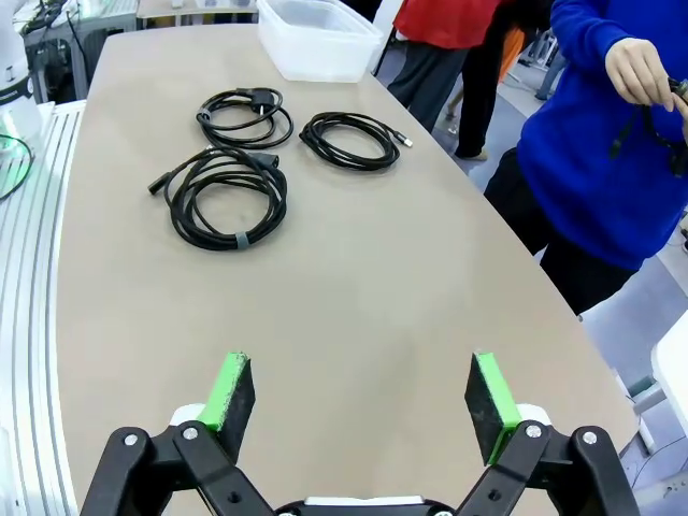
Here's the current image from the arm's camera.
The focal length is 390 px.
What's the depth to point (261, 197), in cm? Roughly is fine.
about 47 cm
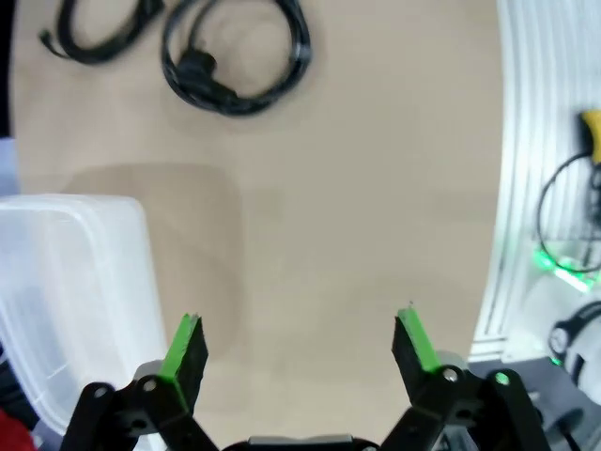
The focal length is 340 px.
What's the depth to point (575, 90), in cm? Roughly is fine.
about 39 cm
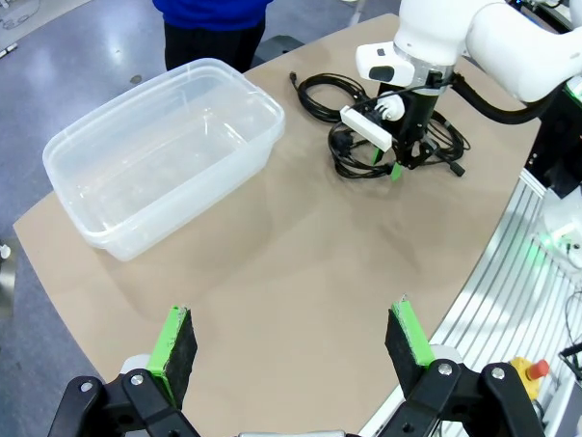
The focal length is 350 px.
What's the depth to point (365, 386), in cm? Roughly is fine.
about 43 cm
